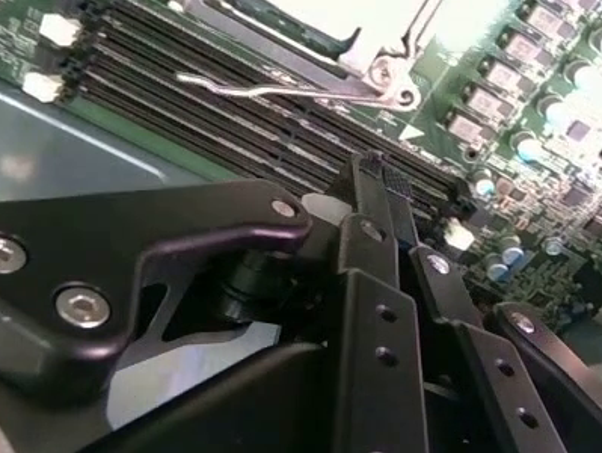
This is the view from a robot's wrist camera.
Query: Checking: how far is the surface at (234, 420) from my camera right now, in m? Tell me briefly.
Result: Roughly 0.074 m from the viewpoint.
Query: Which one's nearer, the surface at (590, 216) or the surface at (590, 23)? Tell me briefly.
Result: The surface at (590, 23) is nearer.
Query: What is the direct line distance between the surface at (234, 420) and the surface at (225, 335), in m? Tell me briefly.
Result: roughly 0.041 m
